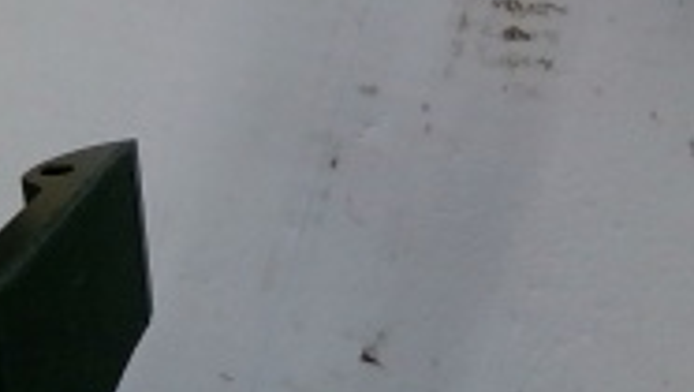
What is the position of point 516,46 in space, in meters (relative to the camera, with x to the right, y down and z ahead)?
(0.065, -0.057, 0.307)

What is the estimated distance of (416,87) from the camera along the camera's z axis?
1.031ft

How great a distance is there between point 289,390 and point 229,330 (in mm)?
33

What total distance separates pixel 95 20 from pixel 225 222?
0.346 ft

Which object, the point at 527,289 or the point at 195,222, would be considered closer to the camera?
the point at 527,289

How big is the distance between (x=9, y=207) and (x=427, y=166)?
0.583ft

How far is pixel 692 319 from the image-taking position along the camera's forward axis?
0.286 metres

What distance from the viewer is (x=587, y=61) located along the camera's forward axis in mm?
301

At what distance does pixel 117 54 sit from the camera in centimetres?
34.3

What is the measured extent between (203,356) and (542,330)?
0.432 feet

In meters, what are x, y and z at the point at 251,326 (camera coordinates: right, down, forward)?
(-0.037, 0.051, 0.320)

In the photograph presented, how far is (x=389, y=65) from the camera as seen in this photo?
0.317 meters

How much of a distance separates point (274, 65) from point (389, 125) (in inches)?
2.12

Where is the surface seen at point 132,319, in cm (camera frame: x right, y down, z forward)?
(-2.7, 1.6, 10.5)

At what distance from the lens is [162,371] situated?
1.070ft

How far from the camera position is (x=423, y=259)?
30.8 cm

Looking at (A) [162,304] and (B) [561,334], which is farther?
(A) [162,304]

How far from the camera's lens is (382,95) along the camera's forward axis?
0.317 meters

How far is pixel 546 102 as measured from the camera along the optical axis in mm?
303

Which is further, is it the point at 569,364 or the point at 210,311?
the point at 210,311

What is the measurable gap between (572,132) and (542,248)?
0.147 ft
